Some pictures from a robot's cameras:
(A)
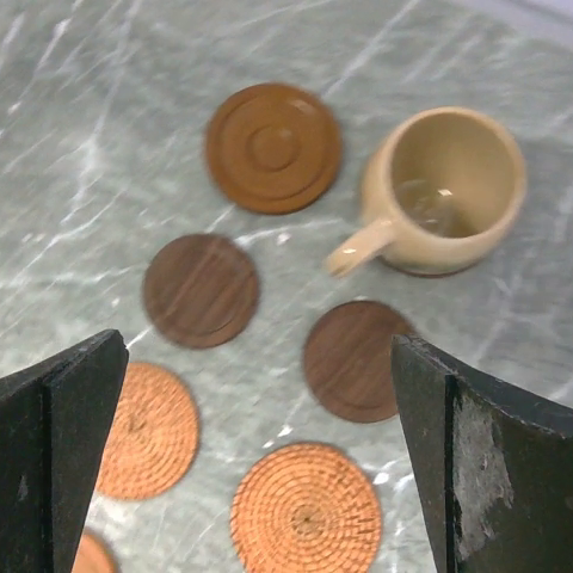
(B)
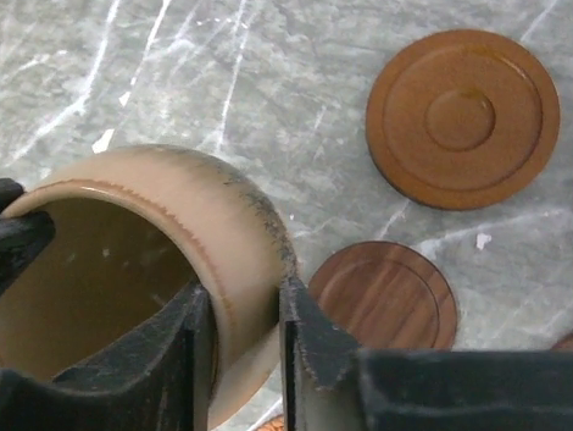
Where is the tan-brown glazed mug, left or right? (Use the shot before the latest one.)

Right.

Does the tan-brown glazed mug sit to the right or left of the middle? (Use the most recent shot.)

Left.

